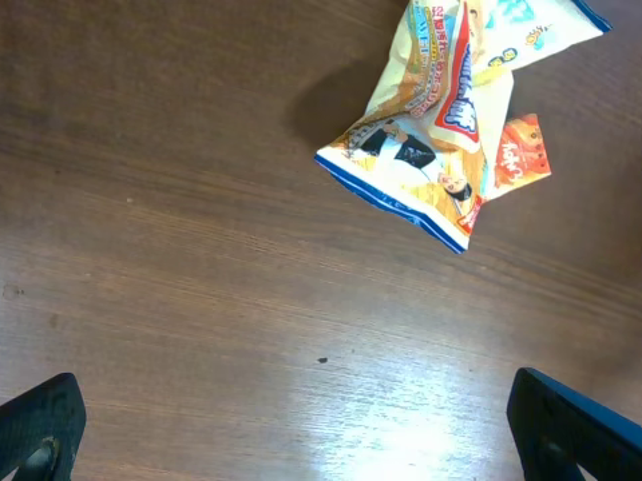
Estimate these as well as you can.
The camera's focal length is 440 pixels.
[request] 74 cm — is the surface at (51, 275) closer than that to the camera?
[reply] Yes.
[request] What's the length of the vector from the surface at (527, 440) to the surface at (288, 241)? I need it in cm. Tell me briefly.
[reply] Straight-line distance, the surface at (527, 440) to the surface at (288, 241): 27.0 cm.
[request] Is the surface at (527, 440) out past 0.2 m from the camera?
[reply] No.
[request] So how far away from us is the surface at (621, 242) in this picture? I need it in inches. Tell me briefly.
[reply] The surface at (621, 242) has a depth from the camera of 17.1 in.
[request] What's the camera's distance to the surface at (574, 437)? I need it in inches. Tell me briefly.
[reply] From where the picture was taken, the surface at (574, 437) is about 3.0 in away.
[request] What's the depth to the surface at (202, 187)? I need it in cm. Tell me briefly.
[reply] The surface at (202, 187) is at a depth of 32.2 cm.
